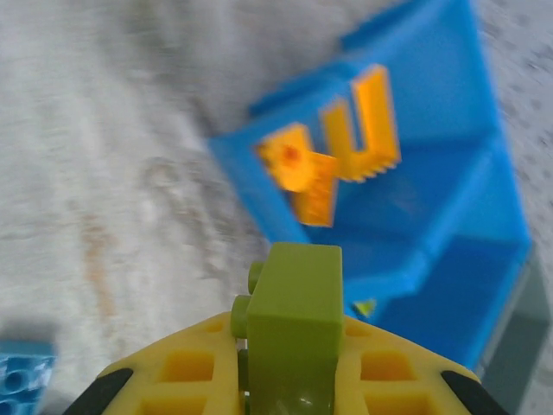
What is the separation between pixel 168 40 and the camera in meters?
0.24

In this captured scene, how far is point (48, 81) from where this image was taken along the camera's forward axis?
0.20 metres

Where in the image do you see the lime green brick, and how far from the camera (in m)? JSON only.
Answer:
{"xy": [294, 294], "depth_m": 0.069}

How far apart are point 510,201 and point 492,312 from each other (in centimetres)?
12.0

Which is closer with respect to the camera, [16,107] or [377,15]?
[16,107]

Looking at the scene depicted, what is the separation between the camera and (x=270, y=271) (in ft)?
0.25

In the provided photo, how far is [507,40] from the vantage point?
0.44m

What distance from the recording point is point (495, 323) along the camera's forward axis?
345mm

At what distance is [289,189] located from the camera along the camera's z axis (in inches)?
10.84

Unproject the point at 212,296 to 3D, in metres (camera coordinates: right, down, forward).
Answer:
(-0.056, 0.073, 0.277)

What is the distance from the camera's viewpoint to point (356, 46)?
33.4 cm

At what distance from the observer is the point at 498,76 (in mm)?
472

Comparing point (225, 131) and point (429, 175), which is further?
point (429, 175)

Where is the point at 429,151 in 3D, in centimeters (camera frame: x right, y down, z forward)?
(15.5, -5.8, 35.1)

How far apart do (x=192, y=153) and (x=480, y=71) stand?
10.35 inches

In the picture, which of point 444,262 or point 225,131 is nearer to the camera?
point 225,131

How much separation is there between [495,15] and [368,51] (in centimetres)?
34.8

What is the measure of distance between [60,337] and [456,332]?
35.1cm
